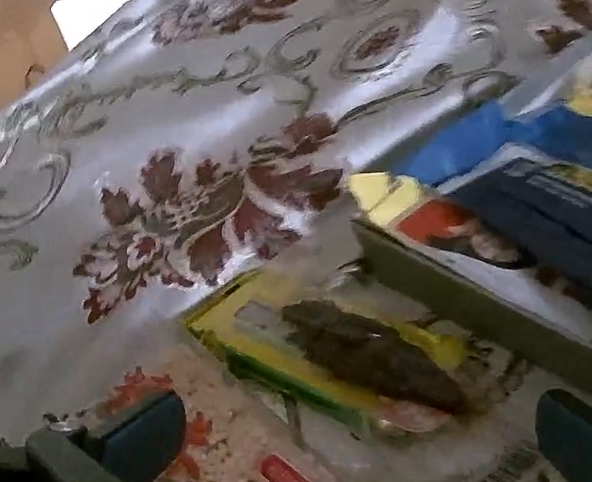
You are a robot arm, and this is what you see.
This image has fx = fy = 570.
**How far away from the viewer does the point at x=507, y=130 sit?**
I'd say 28.9 centimeters.

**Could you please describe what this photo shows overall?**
A dark brown, elongated lump rests on a yellow and green packet, near a box-like container holding colourful packaging. They sit on a shiny, pale cloth with dark red floral patterns and scrolling designs. Dark gripper fingers are visible at the bottom corners, and the picture is slightly blurry.

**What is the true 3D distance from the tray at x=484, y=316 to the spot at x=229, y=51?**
Estimated: 34.8 centimeters.

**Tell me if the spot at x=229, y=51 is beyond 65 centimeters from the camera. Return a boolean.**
false

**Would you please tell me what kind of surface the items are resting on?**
They are on a shiny, silvery cloth decorated with dark red flowers and scrolls.

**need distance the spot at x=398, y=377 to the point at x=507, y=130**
16.6 centimeters or so.

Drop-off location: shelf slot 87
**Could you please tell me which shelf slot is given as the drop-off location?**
Shelf slot 87

